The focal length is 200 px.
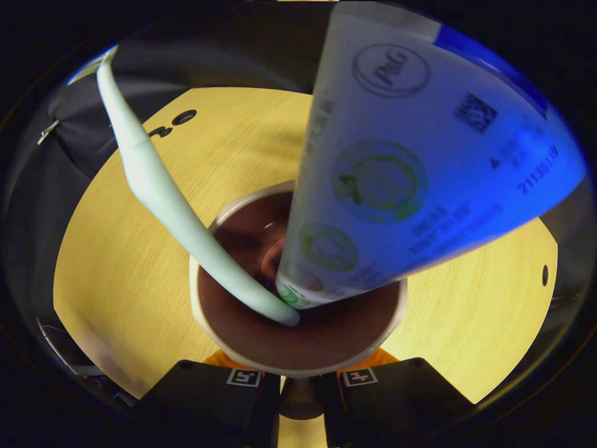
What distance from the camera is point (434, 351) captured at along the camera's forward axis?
0.144 metres

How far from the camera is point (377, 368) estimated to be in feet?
0.202

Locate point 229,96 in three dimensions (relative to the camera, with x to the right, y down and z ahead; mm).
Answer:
(-140, -297, 310)

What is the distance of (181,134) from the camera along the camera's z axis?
0.270 m

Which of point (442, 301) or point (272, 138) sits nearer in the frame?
point (442, 301)

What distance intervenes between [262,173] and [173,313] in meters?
0.212

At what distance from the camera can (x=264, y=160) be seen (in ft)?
0.777

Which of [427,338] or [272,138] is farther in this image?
[272,138]

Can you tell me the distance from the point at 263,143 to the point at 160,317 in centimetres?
28.2

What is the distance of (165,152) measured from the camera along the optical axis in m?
0.256

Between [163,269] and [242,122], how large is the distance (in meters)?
0.262

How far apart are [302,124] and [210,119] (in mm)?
166

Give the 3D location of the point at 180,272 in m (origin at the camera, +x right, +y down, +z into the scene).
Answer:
(-0.130, 0.059, 0.187)

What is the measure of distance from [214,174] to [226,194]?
0.041 metres

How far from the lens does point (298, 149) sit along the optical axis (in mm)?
244

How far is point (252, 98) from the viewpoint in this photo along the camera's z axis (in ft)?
0.980

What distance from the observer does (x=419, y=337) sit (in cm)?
15.3

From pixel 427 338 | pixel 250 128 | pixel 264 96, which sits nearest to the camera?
pixel 427 338

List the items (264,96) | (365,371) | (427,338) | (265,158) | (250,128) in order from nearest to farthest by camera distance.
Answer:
(365,371) < (427,338) < (265,158) < (250,128) < (264,96)

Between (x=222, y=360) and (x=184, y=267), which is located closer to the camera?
(x=222, y=360)

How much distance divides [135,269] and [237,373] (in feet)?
0.730

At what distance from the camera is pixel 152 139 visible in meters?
0.276

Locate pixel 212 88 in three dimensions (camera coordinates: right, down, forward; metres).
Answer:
(-0.200, -0.365, 0.334)
